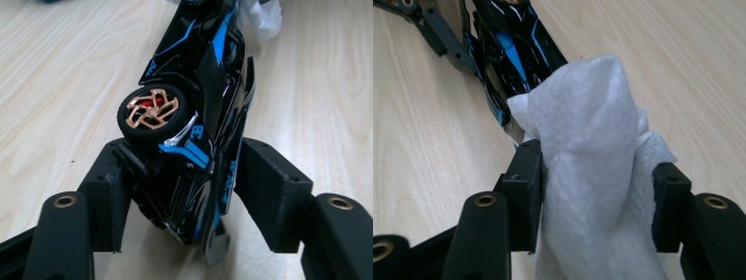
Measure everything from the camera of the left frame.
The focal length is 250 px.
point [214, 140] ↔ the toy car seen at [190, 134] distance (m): 0.010
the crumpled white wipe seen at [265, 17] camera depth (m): 0.169
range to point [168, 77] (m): 0.080
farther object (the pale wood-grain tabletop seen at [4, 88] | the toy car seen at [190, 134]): pale wood-grain tabletop
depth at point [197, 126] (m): 0.074
